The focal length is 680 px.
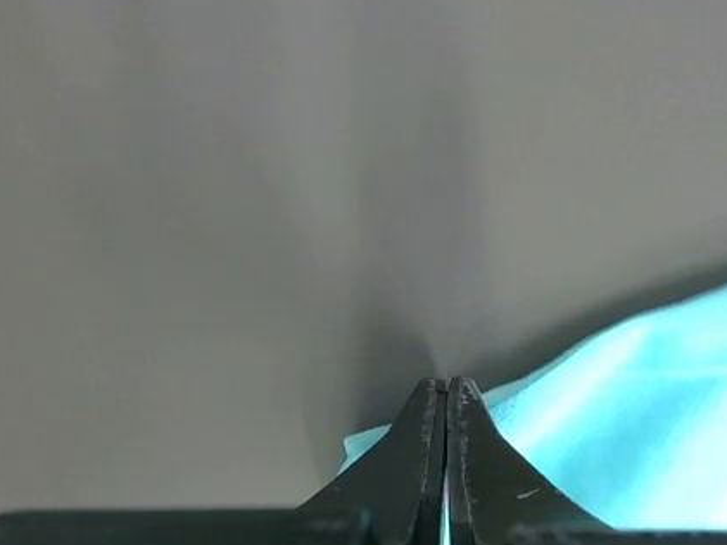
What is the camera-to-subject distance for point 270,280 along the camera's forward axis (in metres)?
0.151

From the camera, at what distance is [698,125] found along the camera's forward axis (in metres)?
0.154

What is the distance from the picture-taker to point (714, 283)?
16.3cm

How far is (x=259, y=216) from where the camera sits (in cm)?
14.8

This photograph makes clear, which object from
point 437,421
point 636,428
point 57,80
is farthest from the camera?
point 636,428

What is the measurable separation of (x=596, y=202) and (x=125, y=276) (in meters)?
0.106

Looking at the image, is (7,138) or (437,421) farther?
(7,138)

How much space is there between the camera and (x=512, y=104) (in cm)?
14.9

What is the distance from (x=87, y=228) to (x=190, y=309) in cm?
2.6

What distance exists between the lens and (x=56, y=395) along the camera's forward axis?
0.151 meters

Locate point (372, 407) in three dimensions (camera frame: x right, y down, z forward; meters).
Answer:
(0.002, 0.032, 0.159)

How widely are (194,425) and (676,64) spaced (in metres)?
0.138

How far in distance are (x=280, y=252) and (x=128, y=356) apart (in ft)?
0.130

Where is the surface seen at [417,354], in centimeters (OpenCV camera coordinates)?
(1.3, 1.9, 15.8)

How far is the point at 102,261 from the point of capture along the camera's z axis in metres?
0.146

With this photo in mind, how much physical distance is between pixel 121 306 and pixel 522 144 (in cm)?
9.4

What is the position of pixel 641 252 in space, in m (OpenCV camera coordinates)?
(0.068, -0.005, 0.159)

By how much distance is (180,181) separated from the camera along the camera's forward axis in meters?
0.145

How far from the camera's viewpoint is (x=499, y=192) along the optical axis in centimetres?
15.2

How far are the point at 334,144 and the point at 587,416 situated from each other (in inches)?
3.46

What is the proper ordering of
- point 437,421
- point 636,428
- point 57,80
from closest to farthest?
point 437,421, point 57,80, point 636,428

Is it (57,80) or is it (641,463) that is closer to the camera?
(57,80)
